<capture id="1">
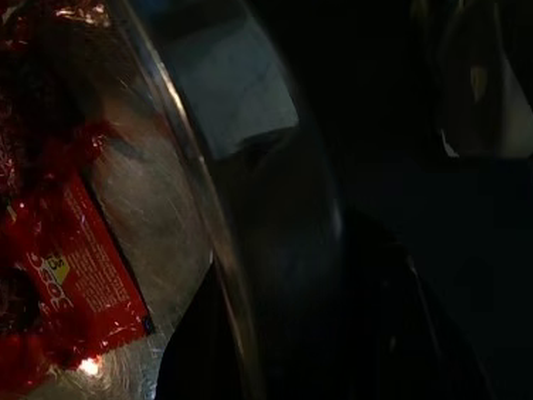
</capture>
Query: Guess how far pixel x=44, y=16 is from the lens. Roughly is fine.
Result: 135 mm, roughly.
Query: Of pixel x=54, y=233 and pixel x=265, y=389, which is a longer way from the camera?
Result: It would be pixel x=54, y=233.
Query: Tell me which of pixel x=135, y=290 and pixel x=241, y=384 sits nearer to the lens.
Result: pixel x=241, y=384
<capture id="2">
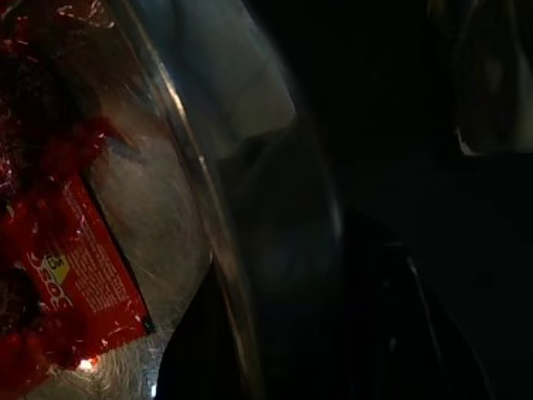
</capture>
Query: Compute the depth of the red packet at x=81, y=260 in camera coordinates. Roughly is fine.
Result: 152 mm, roughly.
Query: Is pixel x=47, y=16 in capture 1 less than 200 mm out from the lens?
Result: Yes
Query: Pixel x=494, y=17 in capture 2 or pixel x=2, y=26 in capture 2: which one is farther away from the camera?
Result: Pixel x=494, y=17 in capture 2.
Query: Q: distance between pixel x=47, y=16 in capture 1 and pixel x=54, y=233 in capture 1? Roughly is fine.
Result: Estimated: 55 mm.
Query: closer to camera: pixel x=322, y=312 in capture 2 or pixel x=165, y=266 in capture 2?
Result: That would be pixel x=322, y=312 in capture 2.
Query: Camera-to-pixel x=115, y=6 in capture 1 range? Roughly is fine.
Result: Its depth is about 59 mm.
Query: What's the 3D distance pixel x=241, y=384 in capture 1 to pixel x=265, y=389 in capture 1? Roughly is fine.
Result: It comes to 3 mm.
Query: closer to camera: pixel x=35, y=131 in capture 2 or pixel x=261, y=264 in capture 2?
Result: Pixel x=261, y=264 in capture 2, it seems.
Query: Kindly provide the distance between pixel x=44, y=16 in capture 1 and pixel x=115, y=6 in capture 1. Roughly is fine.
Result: Around 87 mm, point to point.
